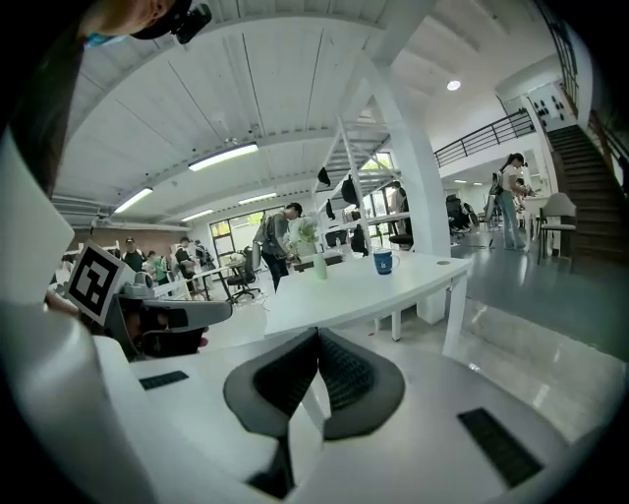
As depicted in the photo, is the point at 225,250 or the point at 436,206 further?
the point at 225,250

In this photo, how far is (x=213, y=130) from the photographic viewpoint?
1.83 meters

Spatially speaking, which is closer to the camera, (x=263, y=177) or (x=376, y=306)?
(x=376, y=306)

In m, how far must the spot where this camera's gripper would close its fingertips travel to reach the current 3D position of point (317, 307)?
0.40

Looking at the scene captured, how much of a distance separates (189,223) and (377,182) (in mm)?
6525

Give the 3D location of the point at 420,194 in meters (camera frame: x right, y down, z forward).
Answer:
(0.906, -0.509, 1.104)

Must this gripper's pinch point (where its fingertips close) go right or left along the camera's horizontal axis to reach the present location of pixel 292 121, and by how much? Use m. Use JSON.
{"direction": "left", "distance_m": 0.449}

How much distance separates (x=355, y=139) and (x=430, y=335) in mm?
2266

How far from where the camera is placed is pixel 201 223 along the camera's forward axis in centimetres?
481.5

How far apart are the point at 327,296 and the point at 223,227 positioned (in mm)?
5649

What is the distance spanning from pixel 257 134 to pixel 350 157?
2350 mm

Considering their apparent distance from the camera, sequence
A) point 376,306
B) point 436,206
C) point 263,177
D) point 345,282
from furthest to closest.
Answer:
1. point 263,177
2. point 436,206
3. point 345,282
4. point 376,306

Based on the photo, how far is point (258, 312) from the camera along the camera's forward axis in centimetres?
257.3

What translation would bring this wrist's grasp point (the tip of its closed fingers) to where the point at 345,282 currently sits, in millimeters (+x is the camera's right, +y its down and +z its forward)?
(141, 85, 572)

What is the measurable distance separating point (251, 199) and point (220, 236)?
5.880 feet

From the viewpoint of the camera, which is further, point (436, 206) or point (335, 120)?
point (335, 120)

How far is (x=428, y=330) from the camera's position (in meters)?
1.23

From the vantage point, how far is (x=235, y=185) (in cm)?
432.8

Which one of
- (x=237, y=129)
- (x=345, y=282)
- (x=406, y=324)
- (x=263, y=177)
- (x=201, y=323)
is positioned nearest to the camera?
(x=201, y=323)

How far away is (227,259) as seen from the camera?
503.2 cm

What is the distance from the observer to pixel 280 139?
8.285 ft

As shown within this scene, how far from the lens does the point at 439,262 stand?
617mm

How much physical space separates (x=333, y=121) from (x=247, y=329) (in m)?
4.11

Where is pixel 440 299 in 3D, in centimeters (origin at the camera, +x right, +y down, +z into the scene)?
(127.3, 48.5, 123.0)

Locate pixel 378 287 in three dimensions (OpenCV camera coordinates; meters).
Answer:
(0.235, 0.134, 0.531)

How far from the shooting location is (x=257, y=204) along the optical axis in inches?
195.82

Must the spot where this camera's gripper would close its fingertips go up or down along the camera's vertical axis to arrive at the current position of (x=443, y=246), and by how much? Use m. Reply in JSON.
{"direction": "up", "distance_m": 0.107}
